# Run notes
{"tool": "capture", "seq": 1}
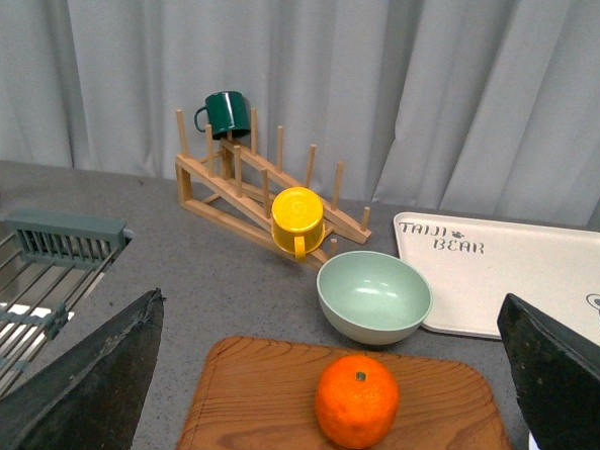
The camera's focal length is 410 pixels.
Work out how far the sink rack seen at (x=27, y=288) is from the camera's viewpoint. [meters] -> Roughly 0.616 metres
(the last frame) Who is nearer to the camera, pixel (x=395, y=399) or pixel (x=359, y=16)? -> Pixel (x=395, y=399)
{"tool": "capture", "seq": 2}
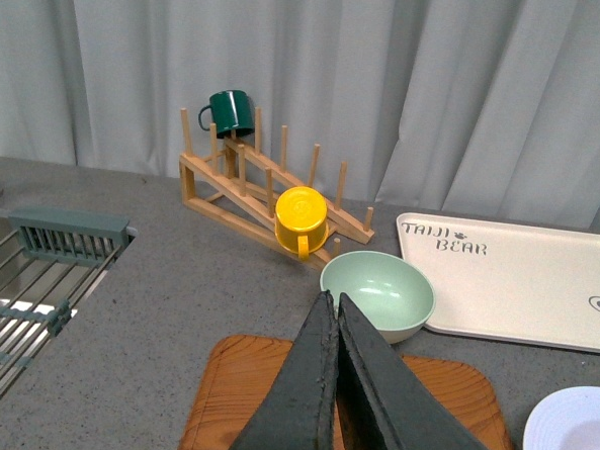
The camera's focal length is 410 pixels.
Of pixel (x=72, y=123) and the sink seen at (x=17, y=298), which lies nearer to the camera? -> The sink seen at (x=17, y=298)
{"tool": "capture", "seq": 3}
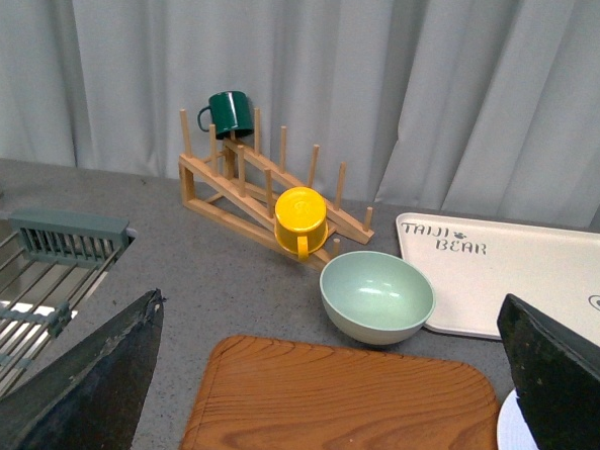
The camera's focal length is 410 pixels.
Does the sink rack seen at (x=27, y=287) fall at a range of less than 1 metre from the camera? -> Yes
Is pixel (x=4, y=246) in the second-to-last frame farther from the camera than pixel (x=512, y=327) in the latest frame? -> Yes
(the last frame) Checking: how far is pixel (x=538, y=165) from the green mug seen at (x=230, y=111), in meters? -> Roughly 0.544 metres
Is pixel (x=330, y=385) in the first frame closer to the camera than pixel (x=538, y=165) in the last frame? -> Yes
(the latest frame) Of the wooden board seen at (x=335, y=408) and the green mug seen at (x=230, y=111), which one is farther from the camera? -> The green mug
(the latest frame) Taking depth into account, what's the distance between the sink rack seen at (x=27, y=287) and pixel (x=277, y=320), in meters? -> Roughly 0.416 metres
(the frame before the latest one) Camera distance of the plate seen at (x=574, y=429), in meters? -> Roughly 0.381 metres
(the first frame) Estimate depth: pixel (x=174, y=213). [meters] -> Roughly 0.698 metres
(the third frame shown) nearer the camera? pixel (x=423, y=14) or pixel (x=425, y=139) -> Pixel (x=423, y=14)
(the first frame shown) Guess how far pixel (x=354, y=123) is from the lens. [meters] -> Roughly 0.692 metres
